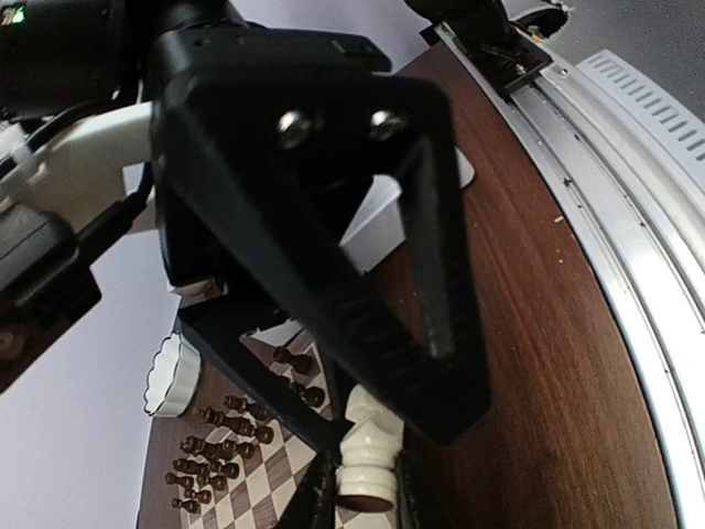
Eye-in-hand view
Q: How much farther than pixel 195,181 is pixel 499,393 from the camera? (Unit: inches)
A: 5.7
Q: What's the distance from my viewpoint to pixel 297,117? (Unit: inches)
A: 2.4
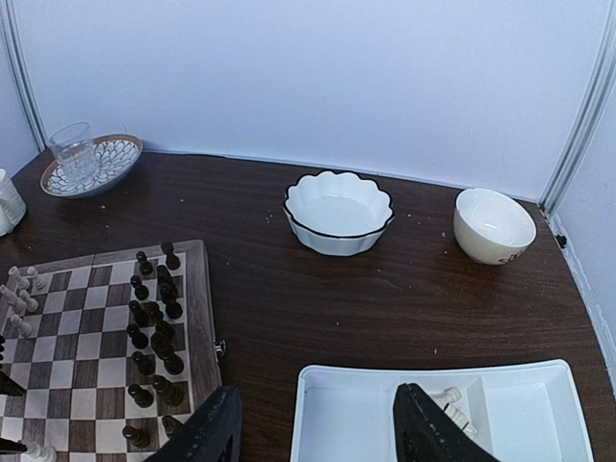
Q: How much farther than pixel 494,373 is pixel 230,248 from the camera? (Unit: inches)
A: 6.1
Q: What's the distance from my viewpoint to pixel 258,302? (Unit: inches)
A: 13.5
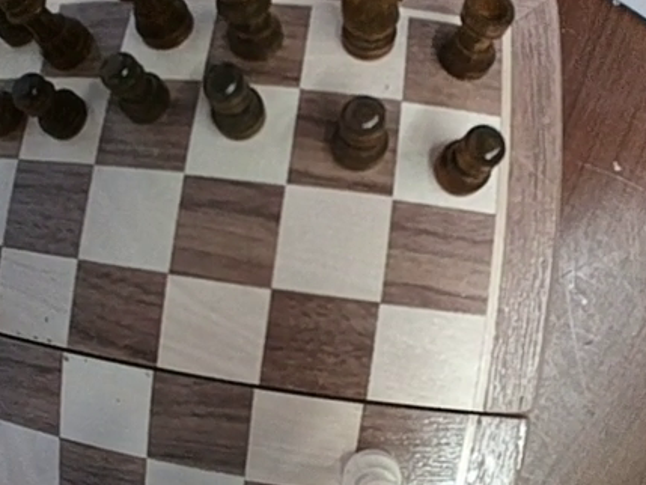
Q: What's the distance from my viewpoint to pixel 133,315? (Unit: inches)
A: 5.5
